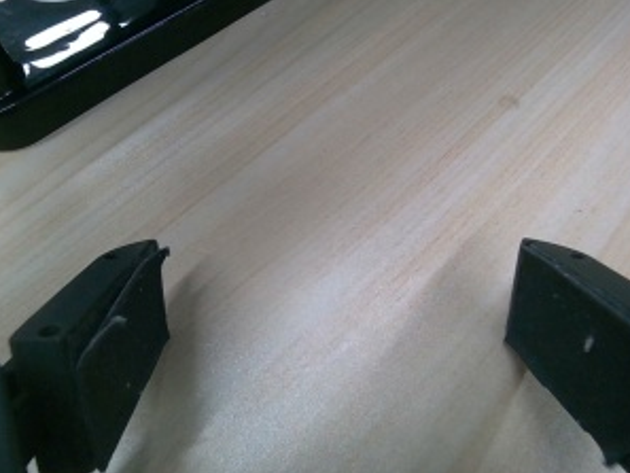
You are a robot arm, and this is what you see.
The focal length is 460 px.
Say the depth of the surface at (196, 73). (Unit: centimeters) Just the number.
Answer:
14.2
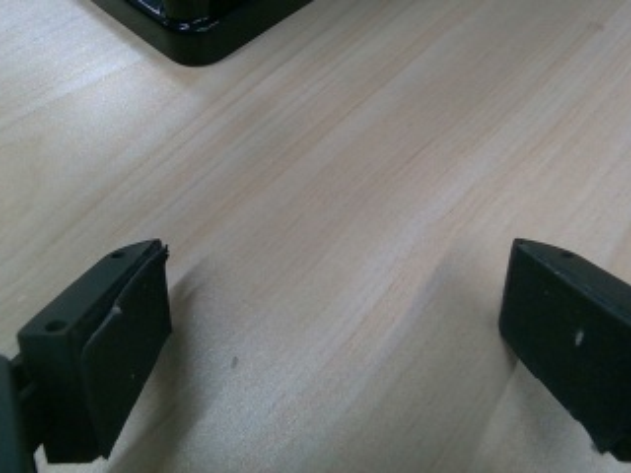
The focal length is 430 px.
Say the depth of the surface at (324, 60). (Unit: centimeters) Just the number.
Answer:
14.9
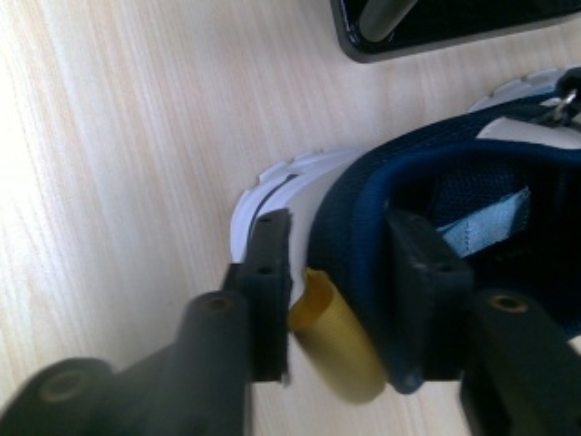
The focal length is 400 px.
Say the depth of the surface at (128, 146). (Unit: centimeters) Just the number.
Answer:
18.1
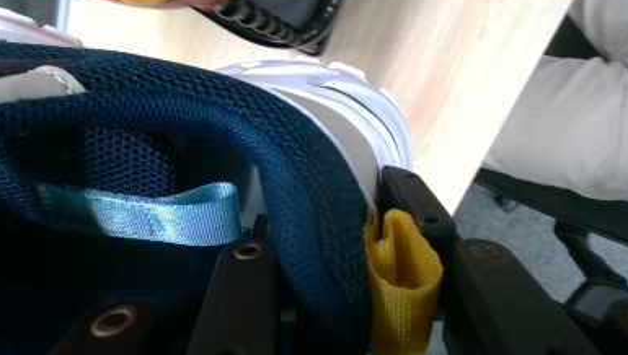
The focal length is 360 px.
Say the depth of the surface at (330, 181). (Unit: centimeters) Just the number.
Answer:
7.7
